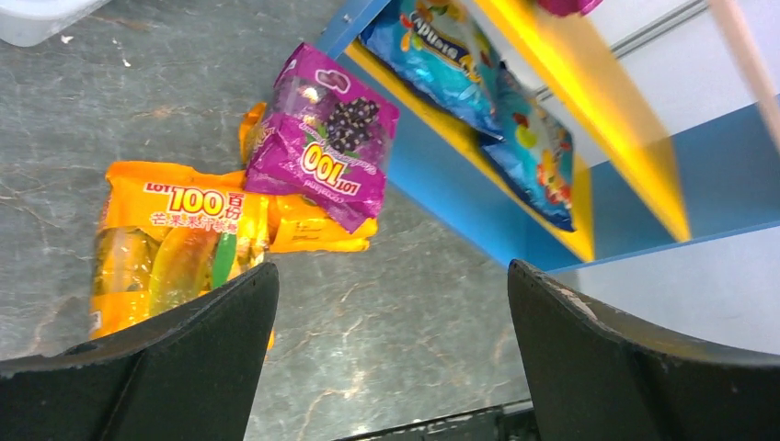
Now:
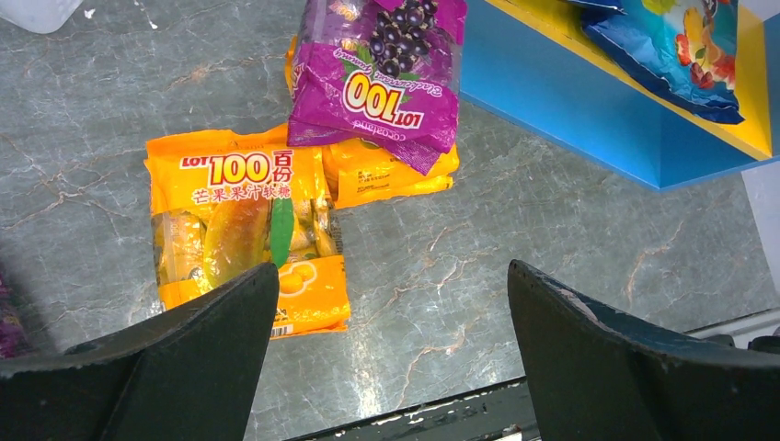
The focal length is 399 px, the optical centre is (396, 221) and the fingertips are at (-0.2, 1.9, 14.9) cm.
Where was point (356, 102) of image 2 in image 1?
[310, 165]
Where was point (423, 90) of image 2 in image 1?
[361, 167]
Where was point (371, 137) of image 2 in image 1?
[315, 195]
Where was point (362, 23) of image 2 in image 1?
[321, 107]
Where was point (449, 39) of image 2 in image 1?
[384, 133]
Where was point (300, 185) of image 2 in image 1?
[246, 224]
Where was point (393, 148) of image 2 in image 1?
[330, 207]
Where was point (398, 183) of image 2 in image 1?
[326, 238]
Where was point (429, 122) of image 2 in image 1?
[363, 192]
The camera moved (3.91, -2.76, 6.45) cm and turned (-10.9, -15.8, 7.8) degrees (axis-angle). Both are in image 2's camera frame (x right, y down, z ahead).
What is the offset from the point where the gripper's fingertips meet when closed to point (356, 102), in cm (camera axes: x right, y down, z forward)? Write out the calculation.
Same point in image 1: (310, 165)
Lens distortion: small
Corrected for the turn = (310, 165) rotated by (10.9, 15.8, -7.8) degrees = (408, 92)
Parallax in x = 408 - 356 = 52 px
Pixels from centre = 408 - 396 = 12 px
Depth = (focal length * move right - pixels from centre * move ahead) / parallax = (399 * 3.91 - 12 * 6.45) / 52 = (1560.09 - 77.4) / 52 = 1482.69 / 52 = 28.5 cm
Right of the camera = (x - centre x) * depth / focal length = (356 - 396) * 28.5 / 399 = -2.9 cm
Down from the camera = (y - centre y) * depth / focal length = (102 - 221) * 28.5 / 399 = -8.5 cm
From the fingertips = (right, down, depth) - fingertips = (-2.9, -8.5, 28.5) - (-0.2, 1.9, 14.9) = (-2.7, -10.4, 13.6) cm
Would closing now pinch that exact spot? no
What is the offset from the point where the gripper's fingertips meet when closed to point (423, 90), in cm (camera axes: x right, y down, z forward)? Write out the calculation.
Same point in image 1: (361, 167)
Lens distortion: small
Corrected for the turn = (361, 167) rotated by (10.9, 15.8, -7.8) degrees = (460, 83)
Parallax in x = 460 - 423 = 37 px
Pixels from centre = 460 - 396 = 64 px
Depth = (focal length * move right - pixels from centre * move ahead) / parallax = (399 * 3.91 - 64 * 6.45) / 37 = (1560.09 - 412.8) / 37 = 1147.29 / 37 = 31.0 cm
Right of the camera = (x - centre x) * depth / focal length = (423 - 396) * 31.0 / 399 = 2.1 cm
Down from the camera = (y - centre y) * depth / focal length = (90 - 221) * 31.0 / 399 = -10.2 cm
From the fingertips = (right, down, depth) - fingertips = (2.1, -10.2, 31.0) - (-0.2, 1.9, 14.9) = (2.3, -12.1, 16.1) cm
Would closing now pinch that exact spot? no
